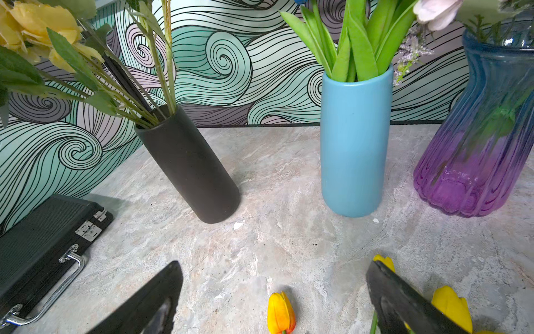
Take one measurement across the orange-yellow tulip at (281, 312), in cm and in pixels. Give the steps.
Actual size ≈ 3.4 cm
Edge pixels: (267, 312), (294, 312)
Size in pixels = 294 - 267 = 27 px
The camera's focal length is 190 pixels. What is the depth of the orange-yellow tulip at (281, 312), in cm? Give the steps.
Distance from the camera = focal length · actual size / size in pixels = 190 · 3.4 / 27 = 23.9 cm
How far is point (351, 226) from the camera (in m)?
0.316
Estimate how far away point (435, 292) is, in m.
0.206
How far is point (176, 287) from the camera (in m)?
0.092
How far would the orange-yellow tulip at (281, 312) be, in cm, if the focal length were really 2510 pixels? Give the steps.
Distance from the camera = focal length · actual size / size in pixels = 2510 · 3.4 / 27 = 316.1 cm
